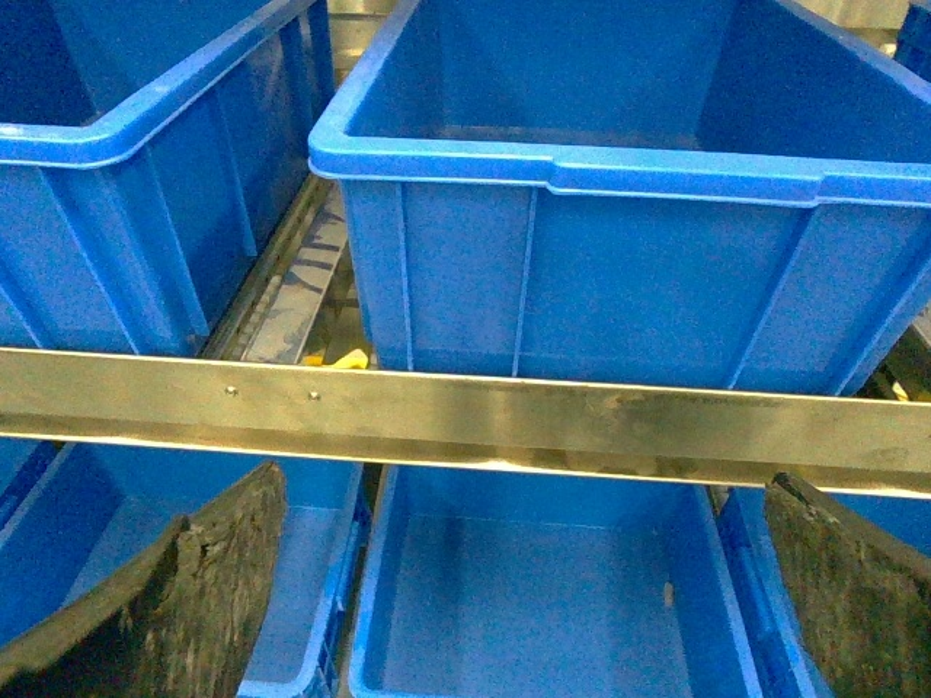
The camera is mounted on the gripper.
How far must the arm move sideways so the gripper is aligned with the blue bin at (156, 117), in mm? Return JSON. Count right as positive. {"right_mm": -180}
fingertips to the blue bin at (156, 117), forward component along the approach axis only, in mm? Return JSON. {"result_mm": 266}
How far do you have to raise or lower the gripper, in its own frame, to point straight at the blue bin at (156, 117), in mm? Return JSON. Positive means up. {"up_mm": 25}
